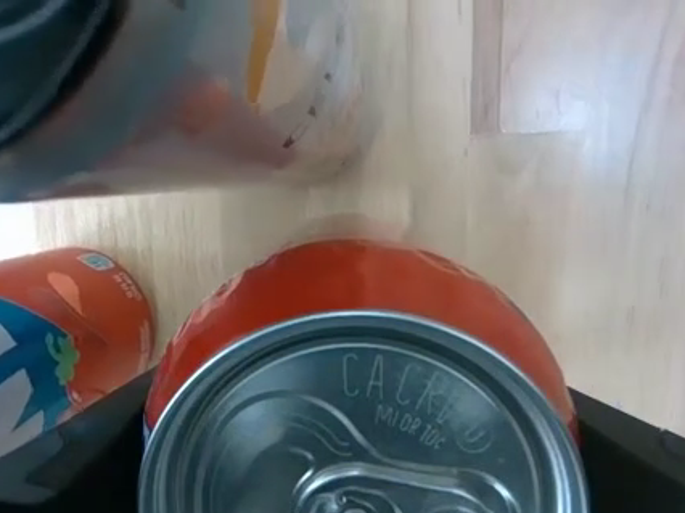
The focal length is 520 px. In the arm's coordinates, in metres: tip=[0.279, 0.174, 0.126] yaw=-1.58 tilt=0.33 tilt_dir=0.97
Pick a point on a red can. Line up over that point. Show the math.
Red can: pixel (362, 422)
Going straight down, the gripper lands at: (342, 384)
Error right in the image ≈ 0.010 m
Error up in the image ≈ 0.008 m (measured parallel to the ground, though from here the point appears below the landing spot)
Image right, in the arm's axes = (cos(yaw), sin(yaw)) = (cos(-1.58), sin(-1.58)) = (-0.009, -1.000)
Image up, in the arm's axes = (-sin(yaw), cos(yaw)) = (1.000, -0.009)
Move = error right * image right + error up * image up = 0.010 * (-0.009, -1.000) + 0.008 * (1.000, -0.009) = (0.008, -0.010) m
Goal = tip + move = (0.279, 0.174) + (0.008, -0.010) = (0.287, 0.164) m
Length of the move = sqrt(0.008^2 + (-0.010)^2) = 0.013 m
Lined up to begin with (within 0.02 m)? 0.013 < 0.02, so yes
